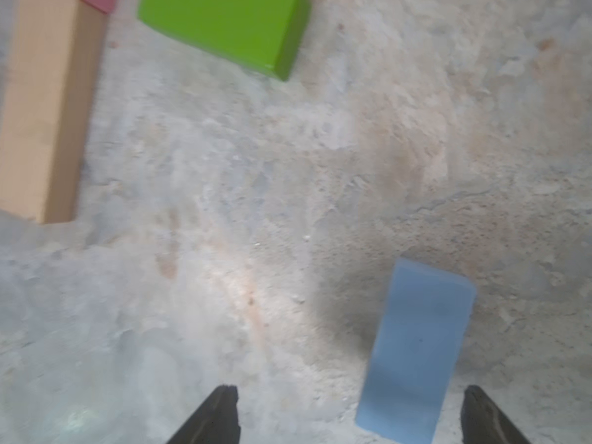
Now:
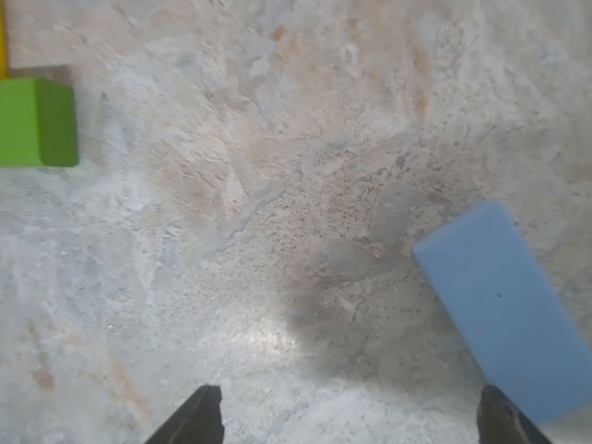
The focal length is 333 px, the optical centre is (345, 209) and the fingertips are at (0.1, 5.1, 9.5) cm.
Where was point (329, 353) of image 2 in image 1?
[469, 351]
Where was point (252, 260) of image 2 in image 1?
[429, 240]
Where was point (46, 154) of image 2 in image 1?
[278, 63]
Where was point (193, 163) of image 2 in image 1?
[407, 128]
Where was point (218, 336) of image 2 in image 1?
[365, 295]
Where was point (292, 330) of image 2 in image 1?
[441, 317]
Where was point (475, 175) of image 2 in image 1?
out of view
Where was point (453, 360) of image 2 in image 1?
[585, 402]
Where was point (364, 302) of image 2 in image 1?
[523, 321]
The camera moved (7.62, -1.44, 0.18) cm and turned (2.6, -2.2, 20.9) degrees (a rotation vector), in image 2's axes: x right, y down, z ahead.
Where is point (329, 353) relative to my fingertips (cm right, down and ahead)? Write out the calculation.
In image 1: (469, 351)
Lens distortion: small
With the camera's turn undone = (469, 351) rotated by (-2.6, 2.2, -20.9) degrees = (533, 313)
Disparity in x = 533 − 329 = 204 px
Pixels from centre = 533 − 345 = 188 px
Depth = (focal length × move right − pixels from centre × move ahead) / disparity = (333 × 7.62 − 188 × 0.18) / 204 = (2537.46 − 33.84) / 204 = 2503.62 / 204 = 12.3 cm
Right of the camera ≈ -0.6 cm
Down from the camera ≈ 5.0 cm
From the fingertips = (right, down, depth) − fingertips = (-0.6, 5.0, 12.3) − (0.1, 5.1, 9.5) = (-0.7, -0.1, 2.8) cm
Would the fingertips close on that exact spot? no
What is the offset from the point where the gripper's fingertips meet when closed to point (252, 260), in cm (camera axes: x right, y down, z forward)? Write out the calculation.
In image 1: (429, 240)
Lens distortion: small
With the camera's turn undone = (429, 240) rotated by (-2.6, 2.2, -20.9) degrees = (451, 221)
Disparity in x = 451 − 252 = 199 px
Pixels from centre = 451 − 345 = 106 px
Depth = (focal length × move right − pixels from centre × move ahead) / disparity = (333 × 7.62 − 106 × 0.18) / 199 = (2537.46 − 19.08) / 199 = 2518.38 / 199 = 12.7 cm
Right of the camera ≈ -3.5 cm
Down from the camera ≈ 1.8 cm
From the fingertips = (right, down, depth) − fingertips = (-3.5, 1.8, 12.7) − (0.1, 5.1, 9.5) = (-3.6, -3.3, 3.2) cm
Would the fingertips close on that exact spot? no
